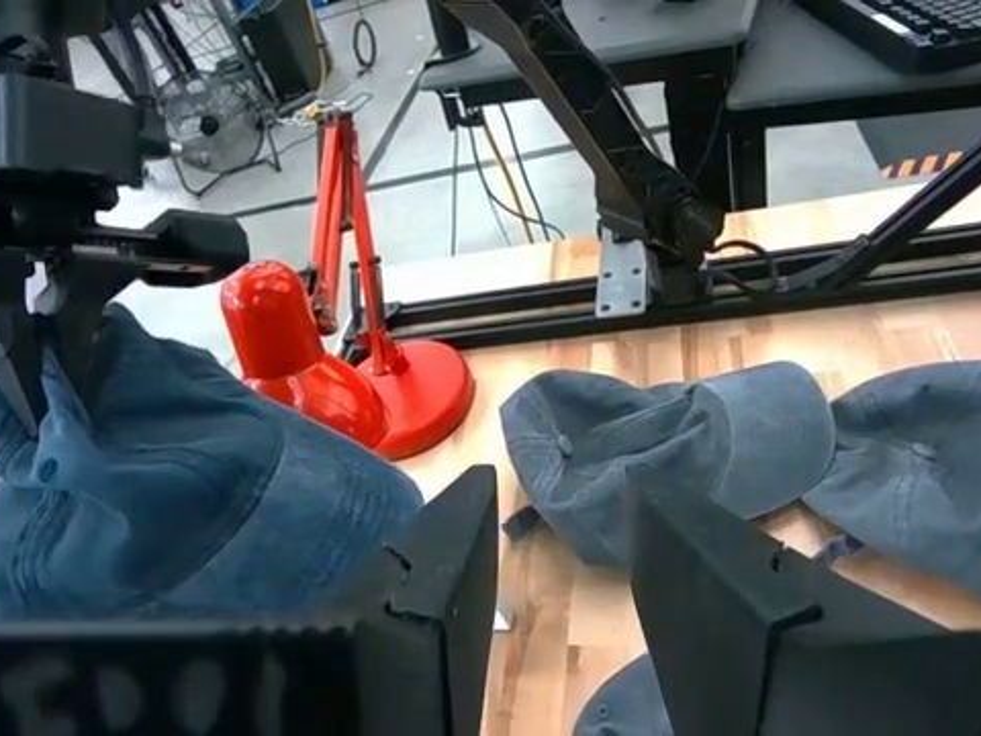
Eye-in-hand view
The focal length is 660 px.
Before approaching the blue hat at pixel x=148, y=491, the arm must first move 16 centimeters left and 8 centimeters down.
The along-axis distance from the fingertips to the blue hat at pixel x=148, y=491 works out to 14 centimeters.
